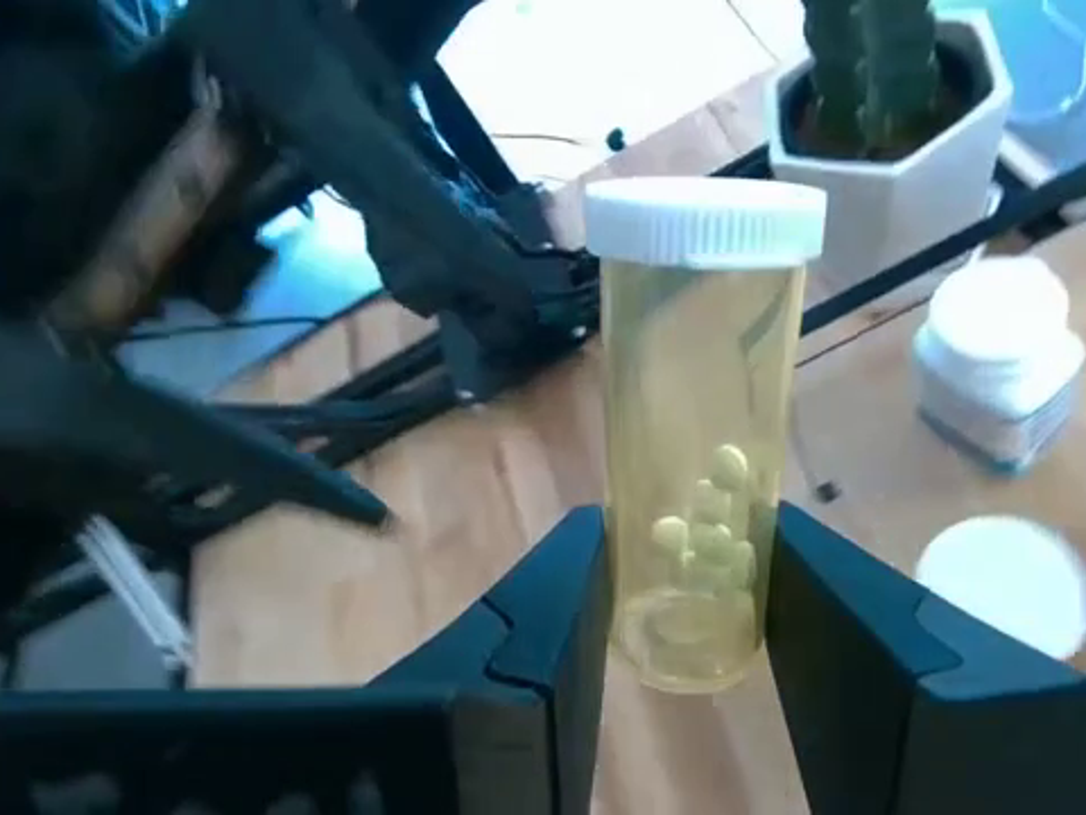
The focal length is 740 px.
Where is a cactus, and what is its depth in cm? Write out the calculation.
Pixel: (867, 35)
Edges: (816, 79), (937, 71)
Size in the image = sqrt((937 - 816)^2 + (79 - 71)^2) = 121 px
True size ≈ 6.5 cm
Depth = focal length * true size / size in the image = 740 * 6.5 / 121 = 39.8 cm
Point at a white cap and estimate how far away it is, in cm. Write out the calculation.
Pixel: (731, 225)
Edges: (587, 222), (824, 222)
Size in the image = 824 - 587 = 237 px
True size ≈ 2.6 cm
Depth = focal length * true size / size in the image = 740 * 2.6 / 237 = 8.1 cm
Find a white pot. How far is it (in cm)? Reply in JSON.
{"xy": [908, 202], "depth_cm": 41.0}
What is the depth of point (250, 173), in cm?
13.2
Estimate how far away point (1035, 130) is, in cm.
155.4
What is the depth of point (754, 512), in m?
0.09
